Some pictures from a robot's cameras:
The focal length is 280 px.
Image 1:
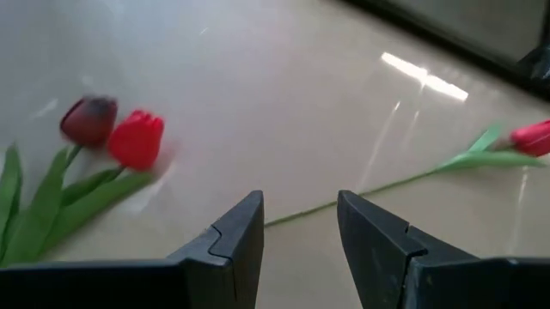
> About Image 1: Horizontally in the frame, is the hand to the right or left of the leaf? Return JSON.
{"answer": "right"}
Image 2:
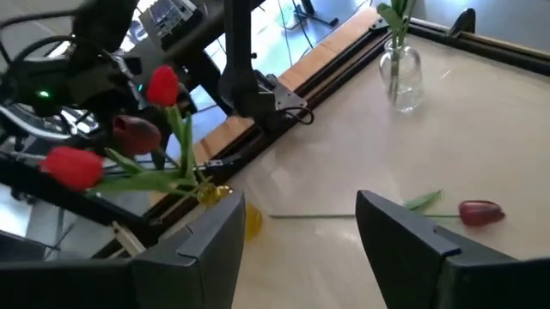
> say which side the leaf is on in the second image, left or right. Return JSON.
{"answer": "right"}
